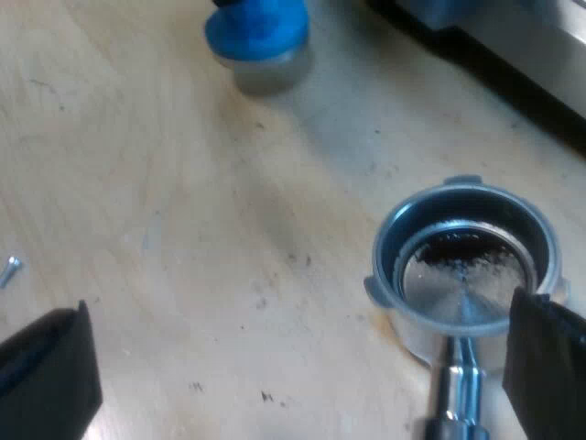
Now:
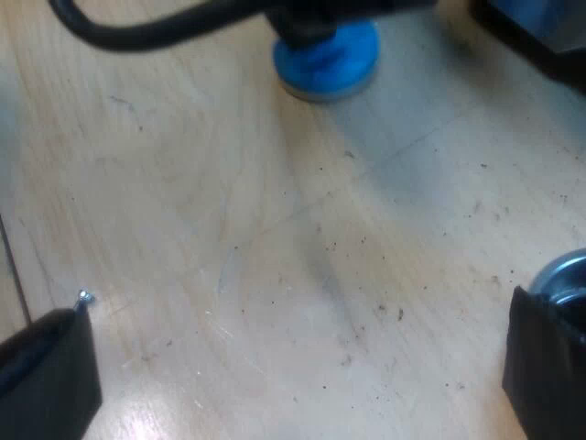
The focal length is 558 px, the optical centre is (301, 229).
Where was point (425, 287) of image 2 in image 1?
[329, 237]
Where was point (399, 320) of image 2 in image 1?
[307, 266]
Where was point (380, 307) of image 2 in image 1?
[290, 256]
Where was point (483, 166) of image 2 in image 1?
[377, 132]
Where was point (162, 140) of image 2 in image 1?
[82, 119]
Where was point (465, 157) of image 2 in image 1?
[362, 125]
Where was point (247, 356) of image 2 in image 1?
[171, 306]
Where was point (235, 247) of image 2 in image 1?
[157, 212]
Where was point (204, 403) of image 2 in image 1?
[132, 350]
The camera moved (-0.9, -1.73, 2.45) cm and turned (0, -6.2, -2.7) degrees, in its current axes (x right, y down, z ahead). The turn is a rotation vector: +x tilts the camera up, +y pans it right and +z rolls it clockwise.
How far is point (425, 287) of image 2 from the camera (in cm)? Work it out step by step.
In image 1: (329, 237)
Lens distortion: small
Without the rotation = (329, 237) rotated by (0, 6.2, 2.7) degrees = (390, 240)
Shift in y = 240 - 287 = -47 px
Pixels from centre = 240 - 229 = 11 px
Depth = (focal length * move down - pixels from centre * move ahead) / shift = (558 * (-1.73) - 11 * 2.45) / (-47) = (-965.34 - 26.95) / (-47) = -992.29 / (-47) = 21.1 cm
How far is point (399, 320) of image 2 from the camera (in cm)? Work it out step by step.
In image 1: (307, 266)
Lens distortion: small
Without the rotation = (307, 266) rotated by (0, 6.2, 2.7) degrees = (366, 268)
Shift in y = 268 - 320 = -52 px
Pixels from centre = 268 - 229 = 39 px
Depth = (focal length * move down - pixels from centre * move ahead) / shift = (558 * (-1.73) - 39 * 2.45) / (-52) = (-965.34 - 95.55) / (-52) = -1060.89 / (-52) = 20.4 cm
